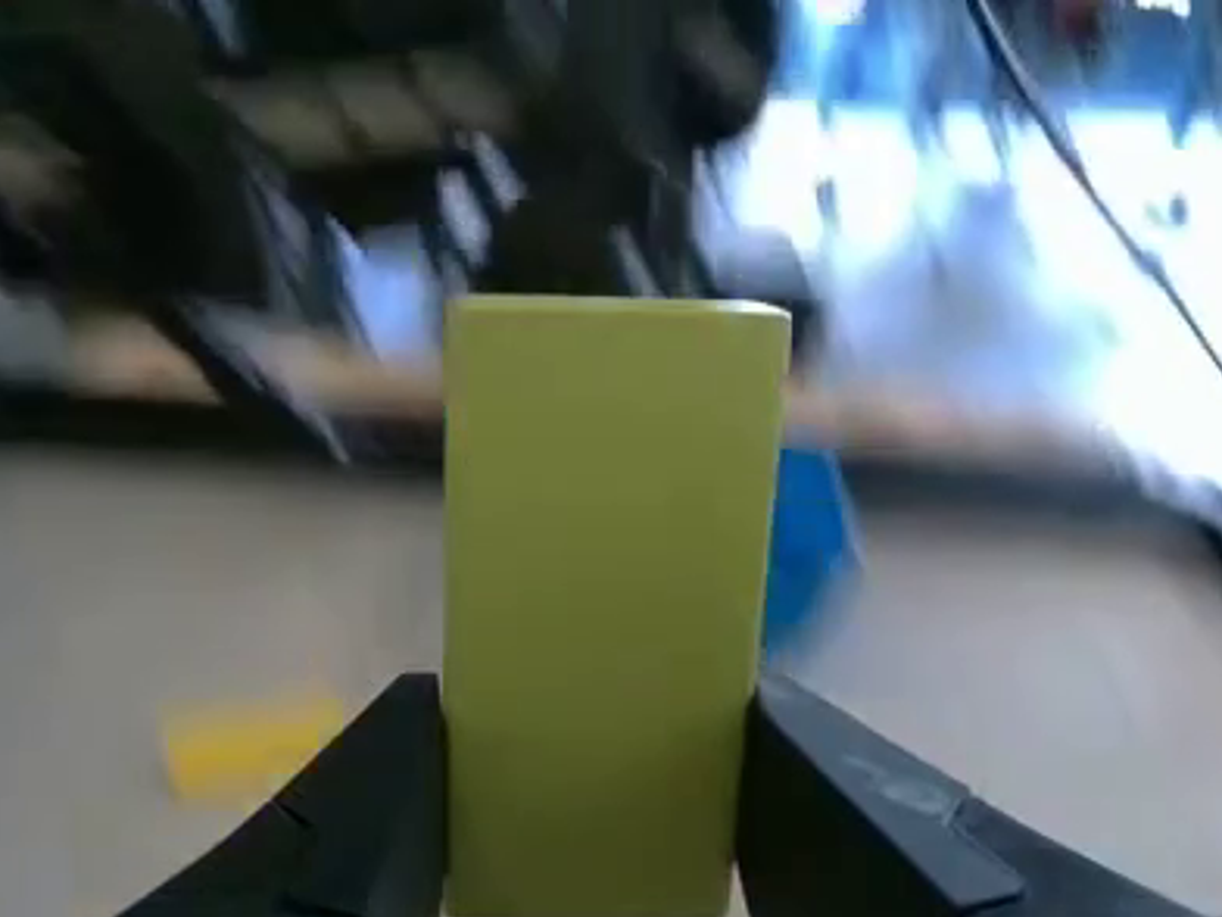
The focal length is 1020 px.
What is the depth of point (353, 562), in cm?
50.9
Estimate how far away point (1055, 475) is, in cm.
55.6
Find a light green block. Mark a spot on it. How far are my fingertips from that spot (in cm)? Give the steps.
Where the fingertips would meet: at (609, 724), depth ≈ 10.9 cm
Light green block: at (609, 609), depth ≈ 8.8 cm
Ahead = object depth − fingertip depth = 8.8 − 10.9 = -2.1 cm
Right of the fingertips ≈ -0.2 cm
Down from the fingertips ≈ -1.3 cm
Distance = √(ahead² + right² + down²) = √((-2.1)² + (-0.2)² + (-1.3)²) = 2.5 cm
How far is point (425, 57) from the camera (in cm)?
22.0
